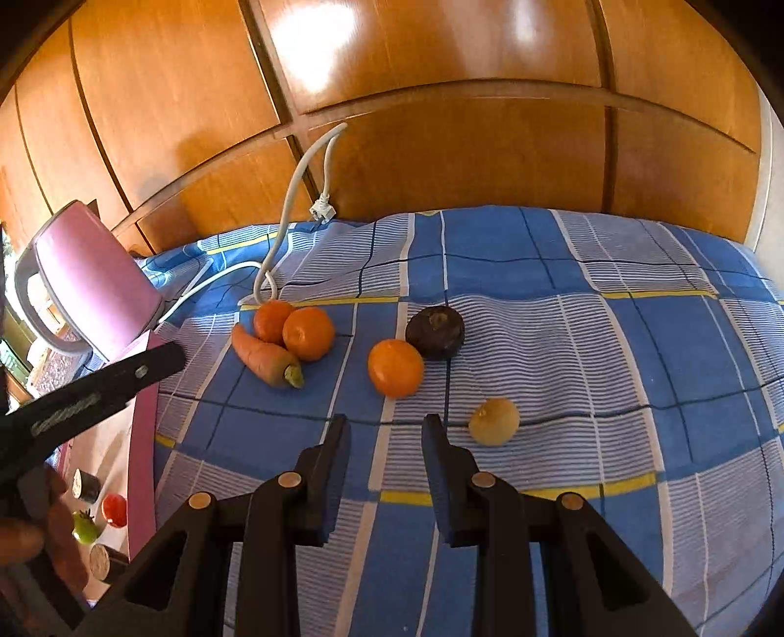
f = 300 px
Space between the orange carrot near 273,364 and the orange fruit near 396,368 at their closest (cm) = 4.9 cm
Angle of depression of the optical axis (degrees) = 44°
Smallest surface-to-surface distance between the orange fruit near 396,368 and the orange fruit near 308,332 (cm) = 4.3 cm
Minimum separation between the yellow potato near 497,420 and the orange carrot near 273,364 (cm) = 11.3 cm
